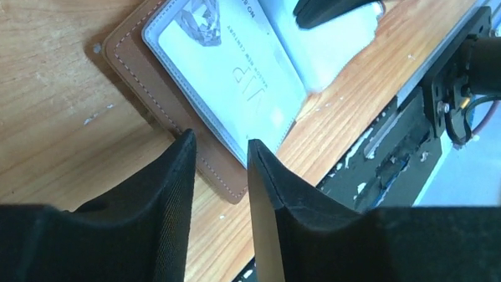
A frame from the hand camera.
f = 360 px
What's the distance to the white card at (229,70) from the camera position? A rough figure will do.
=> 6 in
pointing line of jaws within 1.4 in of the white card at (229,70)
(Y/N)
=> Y
